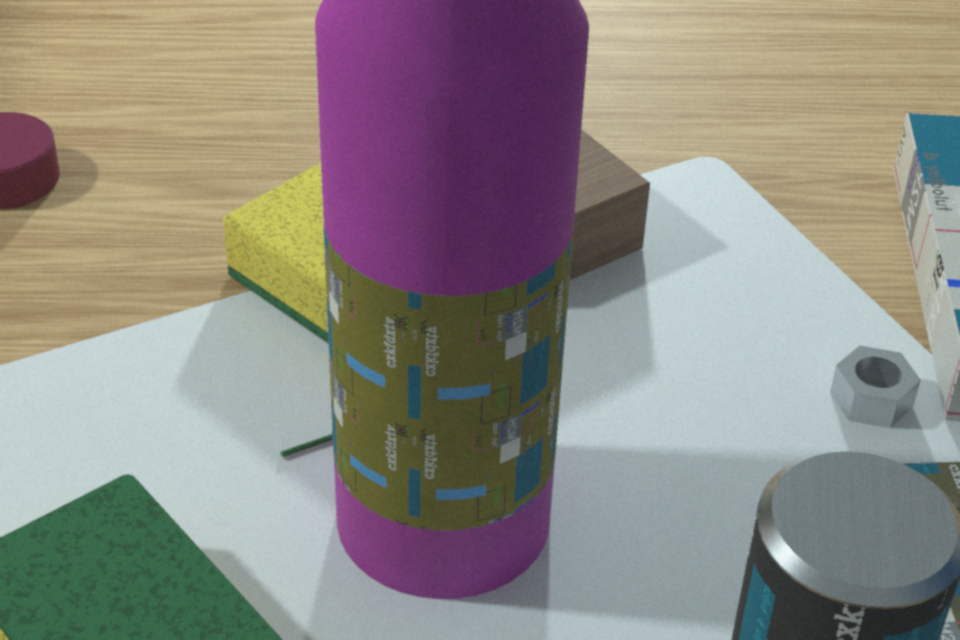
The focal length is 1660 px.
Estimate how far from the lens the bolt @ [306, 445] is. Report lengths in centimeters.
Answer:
approx. 70.9 centimeters
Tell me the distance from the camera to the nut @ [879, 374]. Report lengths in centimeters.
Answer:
approx. 74.7 centimeters
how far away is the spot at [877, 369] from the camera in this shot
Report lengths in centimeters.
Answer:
approx. 74.6 centimeters
